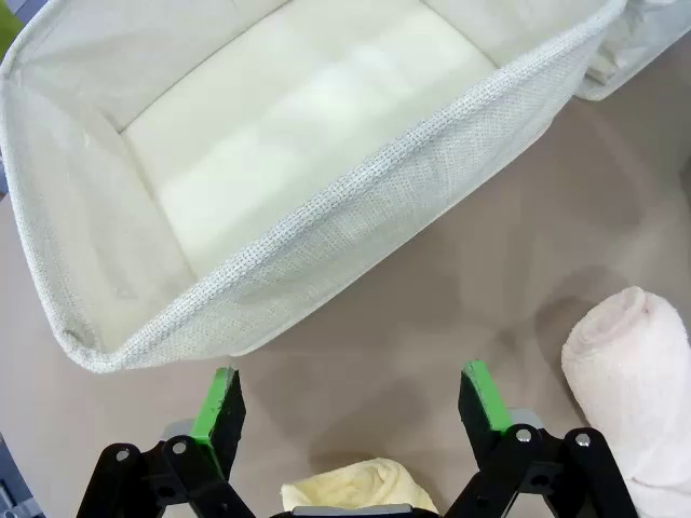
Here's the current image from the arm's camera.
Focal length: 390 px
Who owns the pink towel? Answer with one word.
Unknown

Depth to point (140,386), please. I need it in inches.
Measured from the camera, point (140,386) is 9.9 in away.

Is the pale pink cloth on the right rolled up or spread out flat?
It is rolled up.

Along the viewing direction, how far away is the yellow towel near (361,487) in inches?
The z-distance from the camera to the yellow towel near (361,487) is 8.2 in.

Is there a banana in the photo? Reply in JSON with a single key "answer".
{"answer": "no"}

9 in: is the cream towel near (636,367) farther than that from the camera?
no

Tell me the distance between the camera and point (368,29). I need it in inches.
From the viewpoint of this photo, point (368,29) is 10.2 in away.

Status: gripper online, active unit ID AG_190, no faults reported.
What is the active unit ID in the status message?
It is AG_190.

